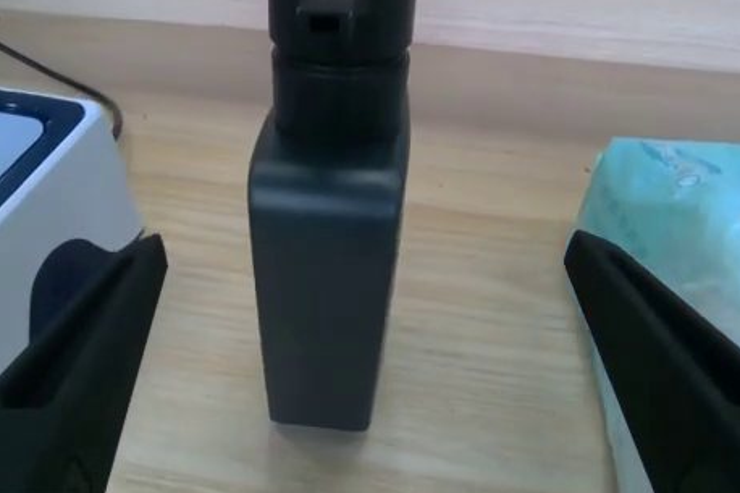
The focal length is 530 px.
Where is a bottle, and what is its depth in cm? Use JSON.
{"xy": [332, 257], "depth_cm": 11.3}
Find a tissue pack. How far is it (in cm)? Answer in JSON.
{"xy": [721, 288], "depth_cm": 13.6}
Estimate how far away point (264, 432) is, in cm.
17.9
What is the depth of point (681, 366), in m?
0.08
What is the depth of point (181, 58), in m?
0.39
